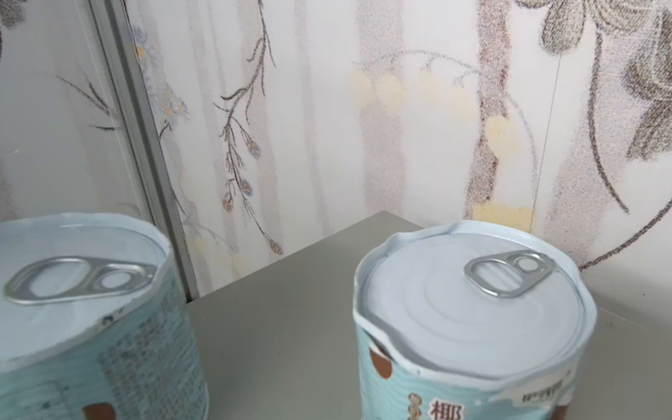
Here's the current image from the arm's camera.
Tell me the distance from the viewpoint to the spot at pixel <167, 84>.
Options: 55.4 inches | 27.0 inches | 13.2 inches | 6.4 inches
27.0 inches
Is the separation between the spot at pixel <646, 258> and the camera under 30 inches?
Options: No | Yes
Yes
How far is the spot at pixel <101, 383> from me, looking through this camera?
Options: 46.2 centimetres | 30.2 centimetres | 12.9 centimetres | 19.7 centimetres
12.9 centimetres
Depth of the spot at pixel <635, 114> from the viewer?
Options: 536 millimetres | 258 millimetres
258 millimetres
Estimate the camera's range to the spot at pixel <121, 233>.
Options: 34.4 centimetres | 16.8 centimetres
16.8 centimetres
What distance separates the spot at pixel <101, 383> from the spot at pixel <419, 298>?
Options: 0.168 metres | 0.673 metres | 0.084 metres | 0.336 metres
0.084 metres
